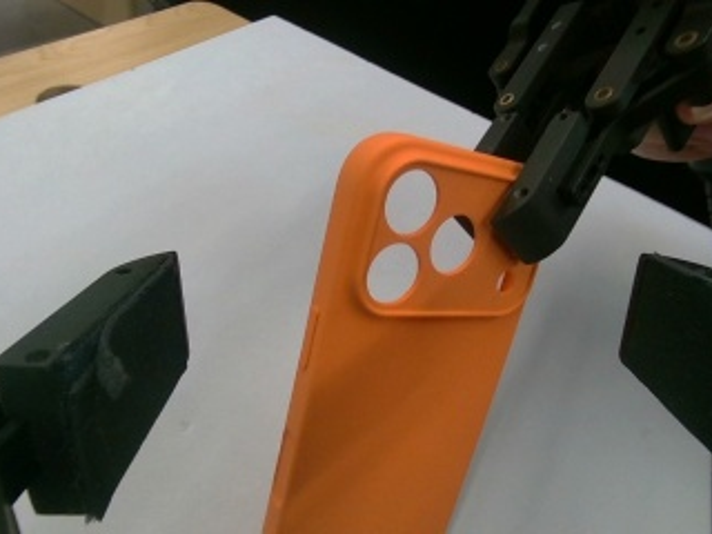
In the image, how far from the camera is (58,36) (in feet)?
5.38

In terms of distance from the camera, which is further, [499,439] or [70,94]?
[70,94]

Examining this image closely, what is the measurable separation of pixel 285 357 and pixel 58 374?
203 mm

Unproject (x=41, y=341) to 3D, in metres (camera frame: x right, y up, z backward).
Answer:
(-0.042, -0.010, -0.063)

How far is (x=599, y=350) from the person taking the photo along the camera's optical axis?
309 millimetres

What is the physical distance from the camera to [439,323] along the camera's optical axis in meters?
0.14

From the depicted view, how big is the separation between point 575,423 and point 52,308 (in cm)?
28.9

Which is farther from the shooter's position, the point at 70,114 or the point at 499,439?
the point at 70,114

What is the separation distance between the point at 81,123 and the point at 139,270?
0.33 meters

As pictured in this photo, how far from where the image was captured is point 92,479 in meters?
0.07

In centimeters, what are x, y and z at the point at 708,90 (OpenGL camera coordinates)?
(9.5, 4.8, -12.9)

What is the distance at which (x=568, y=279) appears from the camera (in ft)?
1.14

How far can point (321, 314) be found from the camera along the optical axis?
123mm

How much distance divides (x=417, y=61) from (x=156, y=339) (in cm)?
100.3

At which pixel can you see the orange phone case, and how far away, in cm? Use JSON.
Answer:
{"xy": [417, 368], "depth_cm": 14.3}

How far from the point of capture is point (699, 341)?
80mm

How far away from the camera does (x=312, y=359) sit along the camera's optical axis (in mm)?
127

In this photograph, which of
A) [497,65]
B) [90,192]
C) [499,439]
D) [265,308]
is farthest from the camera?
[90,192]
